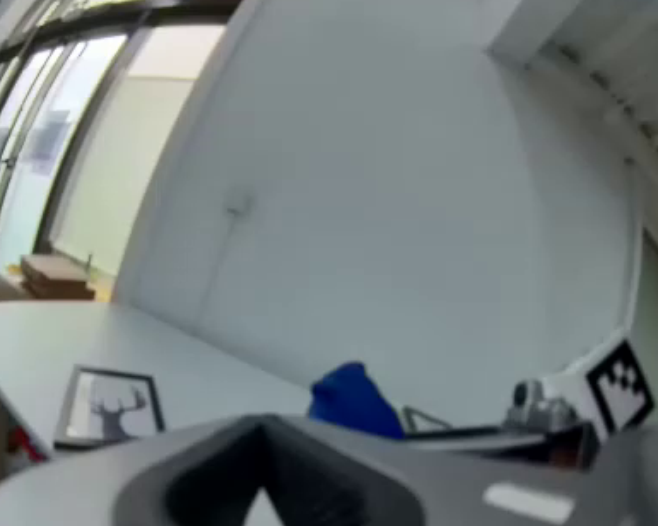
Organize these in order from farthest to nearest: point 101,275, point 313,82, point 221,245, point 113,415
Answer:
point 101,275 → point 313,82 → point 221,245 → point 113,415

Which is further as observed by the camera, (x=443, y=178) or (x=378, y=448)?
(x=443, y=178)

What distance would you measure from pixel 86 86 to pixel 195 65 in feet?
2.931

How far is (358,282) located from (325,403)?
0.674m

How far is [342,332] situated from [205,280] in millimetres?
490

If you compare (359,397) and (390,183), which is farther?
(390,183)

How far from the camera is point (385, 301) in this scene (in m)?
0.838

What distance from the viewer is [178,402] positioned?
367 millimetres

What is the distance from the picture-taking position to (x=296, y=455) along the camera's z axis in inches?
3.00

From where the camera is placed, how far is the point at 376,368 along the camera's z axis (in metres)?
0.810

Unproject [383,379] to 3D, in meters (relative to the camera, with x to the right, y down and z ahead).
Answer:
(0.190, 0.374, 0.807)

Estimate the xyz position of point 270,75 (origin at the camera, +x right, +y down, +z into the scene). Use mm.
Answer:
(-192, -761, 915)

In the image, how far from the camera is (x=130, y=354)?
435 millimetres

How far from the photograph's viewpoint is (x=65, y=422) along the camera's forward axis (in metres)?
0.176

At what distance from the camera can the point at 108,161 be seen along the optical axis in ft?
3.733

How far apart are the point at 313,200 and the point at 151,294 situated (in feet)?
2.215

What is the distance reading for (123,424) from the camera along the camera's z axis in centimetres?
23.8

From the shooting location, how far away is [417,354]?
82.5 cm

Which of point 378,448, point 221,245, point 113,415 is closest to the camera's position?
point 378,448

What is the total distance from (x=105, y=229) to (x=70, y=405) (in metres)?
1.323

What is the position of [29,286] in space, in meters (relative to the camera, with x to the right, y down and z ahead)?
(-0.979, 0.054, 0.492)

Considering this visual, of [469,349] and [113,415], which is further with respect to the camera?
[469,349]

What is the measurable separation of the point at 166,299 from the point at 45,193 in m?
1.422
